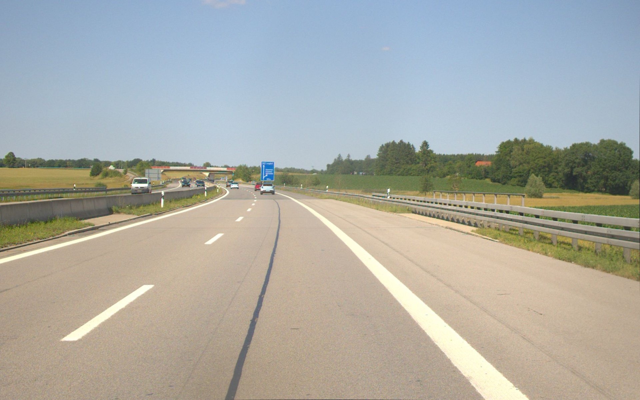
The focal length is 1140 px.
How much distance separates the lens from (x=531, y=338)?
37.3ft

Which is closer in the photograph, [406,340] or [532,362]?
[532,362]

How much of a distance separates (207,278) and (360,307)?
15.0 ft

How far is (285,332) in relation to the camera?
11.7 metres

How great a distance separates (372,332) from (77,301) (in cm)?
471

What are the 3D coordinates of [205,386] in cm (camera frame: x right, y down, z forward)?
(-85, 143, 864)

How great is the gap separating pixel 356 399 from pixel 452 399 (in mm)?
676

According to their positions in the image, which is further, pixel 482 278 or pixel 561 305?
pixel 482 278

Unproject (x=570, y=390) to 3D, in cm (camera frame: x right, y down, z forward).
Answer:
(188, 143, 849)

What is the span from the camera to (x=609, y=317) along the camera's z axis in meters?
13.1

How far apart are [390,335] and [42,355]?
347 centimetres

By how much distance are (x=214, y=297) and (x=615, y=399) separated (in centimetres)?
786

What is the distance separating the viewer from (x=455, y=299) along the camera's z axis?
590 inches

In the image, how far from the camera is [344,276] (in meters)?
18.6

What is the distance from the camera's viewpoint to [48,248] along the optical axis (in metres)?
26.5

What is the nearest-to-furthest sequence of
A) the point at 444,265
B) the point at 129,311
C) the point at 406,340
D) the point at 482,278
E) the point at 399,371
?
1. the point at 399,371
2. the point at 406,340
3. the point at 129,311
4. the point at 482,278
5. the point at 444,265

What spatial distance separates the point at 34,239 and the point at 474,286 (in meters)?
15.9

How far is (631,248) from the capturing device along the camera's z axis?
76.1 feet

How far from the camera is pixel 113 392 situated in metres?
8.32

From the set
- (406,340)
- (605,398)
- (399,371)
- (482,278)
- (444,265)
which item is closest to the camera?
(605,398)

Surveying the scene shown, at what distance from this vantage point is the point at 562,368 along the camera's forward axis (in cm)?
945

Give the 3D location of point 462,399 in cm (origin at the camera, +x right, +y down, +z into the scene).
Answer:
(103, 145, 816)

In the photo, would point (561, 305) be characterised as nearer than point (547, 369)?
No
